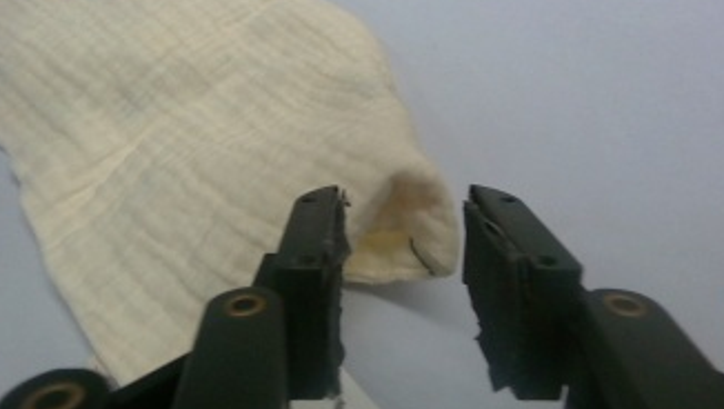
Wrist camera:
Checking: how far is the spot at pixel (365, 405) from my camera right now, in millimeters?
152 millimeters.
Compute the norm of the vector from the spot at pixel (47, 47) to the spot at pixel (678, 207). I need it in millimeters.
279 millimeters.
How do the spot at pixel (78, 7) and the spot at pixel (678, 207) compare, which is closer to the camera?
The spot at pixel (678, 207).
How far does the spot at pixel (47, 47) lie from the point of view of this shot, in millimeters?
213 millimeters.
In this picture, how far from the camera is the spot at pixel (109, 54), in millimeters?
206 millimeters.
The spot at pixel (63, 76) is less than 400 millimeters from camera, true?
Yep.
